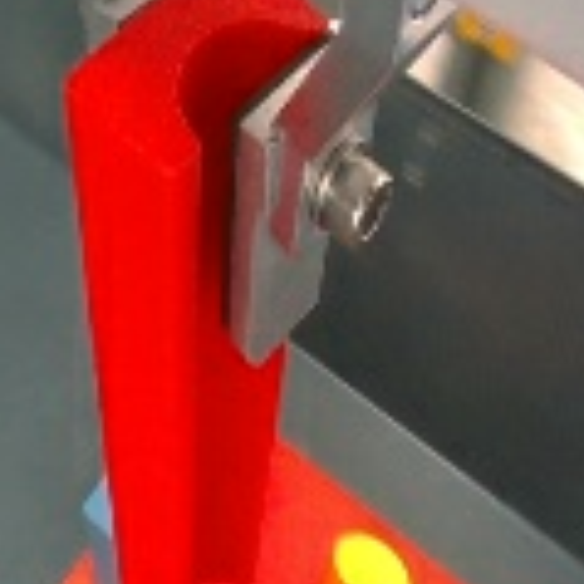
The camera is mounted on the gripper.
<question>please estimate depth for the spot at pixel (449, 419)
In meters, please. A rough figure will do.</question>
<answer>~0.48 m</answer>
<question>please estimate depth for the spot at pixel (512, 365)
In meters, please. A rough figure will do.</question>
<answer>~0.45 m</answer>
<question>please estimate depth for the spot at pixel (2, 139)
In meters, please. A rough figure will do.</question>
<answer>~0.57 m</answer>
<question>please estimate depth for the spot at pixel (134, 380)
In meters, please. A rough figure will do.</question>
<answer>~0.16 m</answer>
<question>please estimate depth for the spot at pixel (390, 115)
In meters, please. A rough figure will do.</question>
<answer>~0.44 m</answer>
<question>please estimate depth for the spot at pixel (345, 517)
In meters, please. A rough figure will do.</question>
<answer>~0.41 m</answer>
